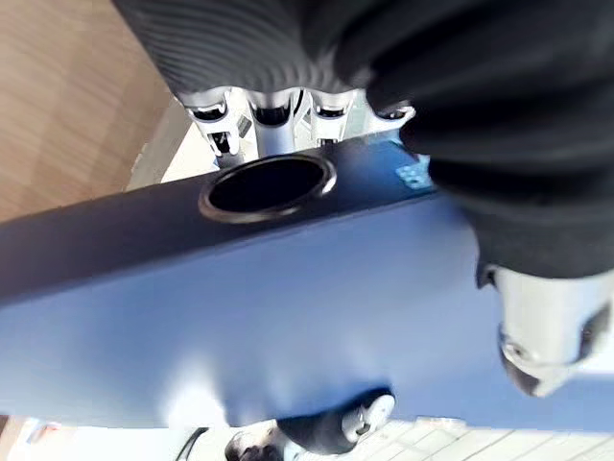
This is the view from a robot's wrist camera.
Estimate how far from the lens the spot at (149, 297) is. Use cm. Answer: 10.0 cm.
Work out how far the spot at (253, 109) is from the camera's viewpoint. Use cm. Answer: 13.7 cm.
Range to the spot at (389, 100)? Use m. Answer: 0.059 m.
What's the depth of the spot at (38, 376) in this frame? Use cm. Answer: 13.0 cm.
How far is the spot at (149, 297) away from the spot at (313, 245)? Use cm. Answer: 6.0 cm.
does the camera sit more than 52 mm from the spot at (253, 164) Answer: Yes.
